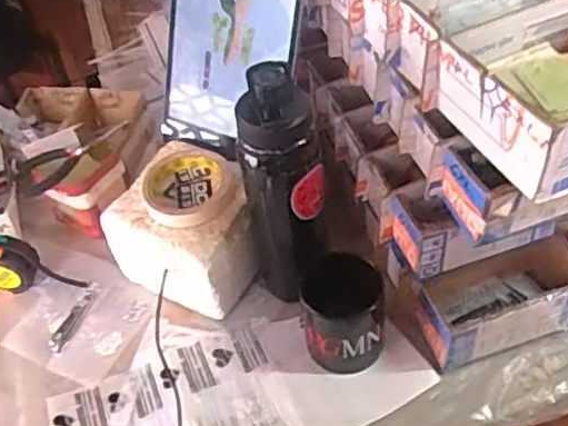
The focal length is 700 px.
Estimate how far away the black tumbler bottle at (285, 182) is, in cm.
69.1
